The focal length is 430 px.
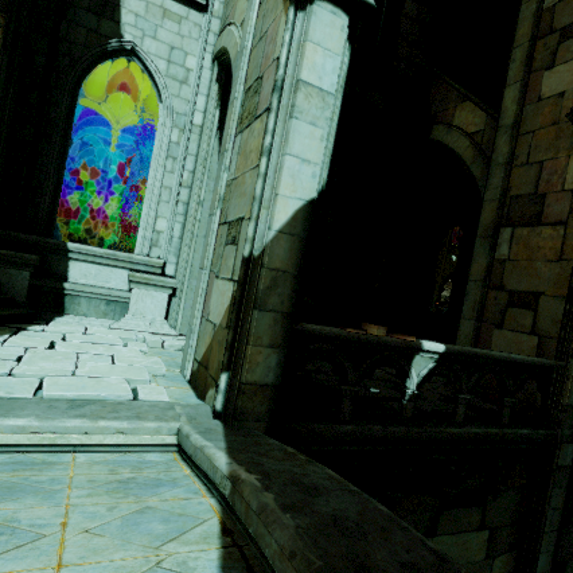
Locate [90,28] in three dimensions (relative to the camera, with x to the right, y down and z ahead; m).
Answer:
(-3.99, -5.32, 9.54)

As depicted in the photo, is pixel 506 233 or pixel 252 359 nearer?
pixel 252 359

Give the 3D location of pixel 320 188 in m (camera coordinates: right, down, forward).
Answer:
(0.43, -1.15, 5.13)

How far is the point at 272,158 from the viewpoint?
4897mm

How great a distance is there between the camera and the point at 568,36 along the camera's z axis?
26.6ft

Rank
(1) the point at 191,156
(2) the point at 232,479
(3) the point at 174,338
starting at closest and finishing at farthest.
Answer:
(2) the point at 232,479
(3) the point at 174,338
(1) the point at 191,156

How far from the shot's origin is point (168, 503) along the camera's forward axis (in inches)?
123

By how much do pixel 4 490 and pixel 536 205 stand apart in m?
8.99

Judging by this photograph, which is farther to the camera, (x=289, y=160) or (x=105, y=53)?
(x=105, y=53)

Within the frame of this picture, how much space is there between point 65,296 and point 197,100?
5.19m

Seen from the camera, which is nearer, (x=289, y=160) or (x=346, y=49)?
(x=289, y=160)

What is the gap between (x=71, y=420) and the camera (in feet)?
14.1

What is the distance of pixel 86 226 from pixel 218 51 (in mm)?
10042

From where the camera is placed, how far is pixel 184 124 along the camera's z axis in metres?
10.3

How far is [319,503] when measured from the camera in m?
2.47

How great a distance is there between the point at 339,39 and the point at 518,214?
18.4 ft

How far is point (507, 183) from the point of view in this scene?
28.8 ft

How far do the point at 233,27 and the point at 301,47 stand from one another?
4525mm

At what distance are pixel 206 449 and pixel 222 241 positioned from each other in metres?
3.38

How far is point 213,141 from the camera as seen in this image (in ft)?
32.7

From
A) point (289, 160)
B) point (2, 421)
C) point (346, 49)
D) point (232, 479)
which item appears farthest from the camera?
point (346, 49)

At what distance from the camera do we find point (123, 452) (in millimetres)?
4480

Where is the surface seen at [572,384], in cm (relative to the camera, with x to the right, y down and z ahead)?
(499, 170, 698)
